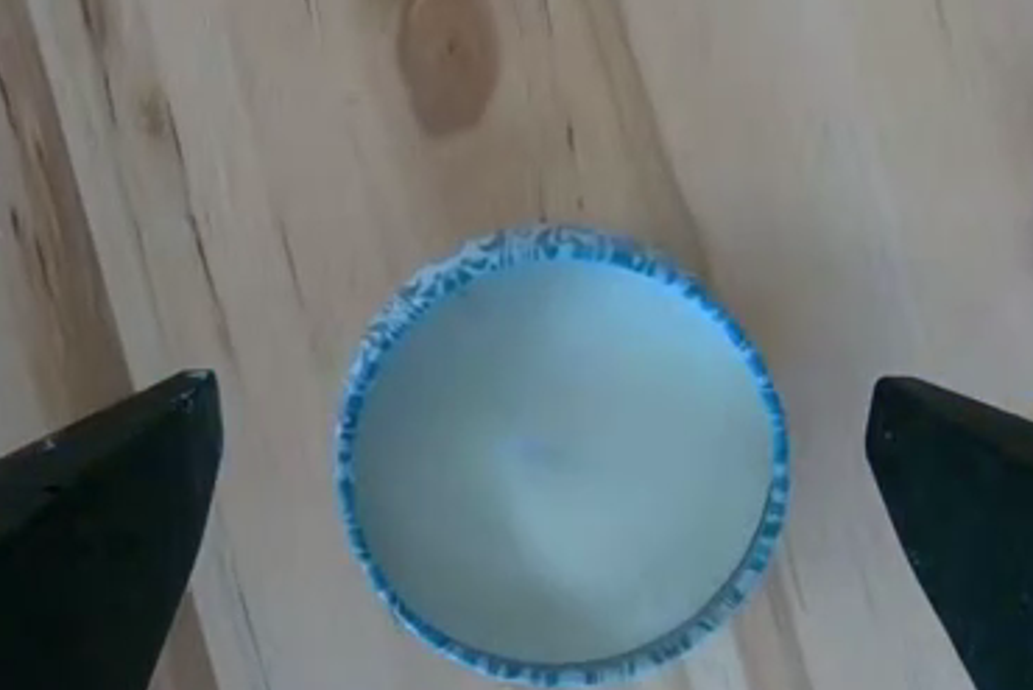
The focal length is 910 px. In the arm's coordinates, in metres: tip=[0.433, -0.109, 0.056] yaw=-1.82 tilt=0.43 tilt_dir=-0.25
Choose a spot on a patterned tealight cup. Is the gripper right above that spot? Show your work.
Patterned tealight cup: at (562, 448)
Spot straight below the gripper: (540, 423)
Gap right in the image ≈ 0.003 m
Gap up in the image ≈ -0.003 m
Image right, in the arm's axes = (cos(yaw), sin(yaw)) = (cos(-1.82), sin(-1.82)) = (-0.247, -0.969)
Image up, in the arm's axes = (-sin(yaw), cos(yaw)) = (0.969, -0.247)
Move = gap right * image right + gap up * image up = 0.003 * (-0.247, -0.969) + (-0.003) * (0.969, -0.247) = (-0.004, -0.002) m
New position = tip + move = (0.433, -0.109) + (-0.004, -0.002) = (0.429, -0.111) m
Distance to move = sqrt((-0.004)^2 + (-0.002)^2) = 0.004 m
Lined up (within 0.02 m)? 0.004 < 0.02, so yes
